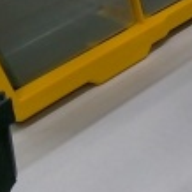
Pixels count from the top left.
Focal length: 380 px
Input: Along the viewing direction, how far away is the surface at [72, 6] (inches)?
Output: 11.6 inches
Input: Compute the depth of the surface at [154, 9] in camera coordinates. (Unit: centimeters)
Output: 33.3 centimeters
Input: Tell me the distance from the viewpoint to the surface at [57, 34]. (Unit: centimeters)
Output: 29.6 centimeters
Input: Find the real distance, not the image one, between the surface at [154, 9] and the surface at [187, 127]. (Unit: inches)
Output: 5.2 inches
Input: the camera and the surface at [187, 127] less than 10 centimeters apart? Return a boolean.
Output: false
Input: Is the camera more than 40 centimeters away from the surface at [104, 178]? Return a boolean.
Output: false
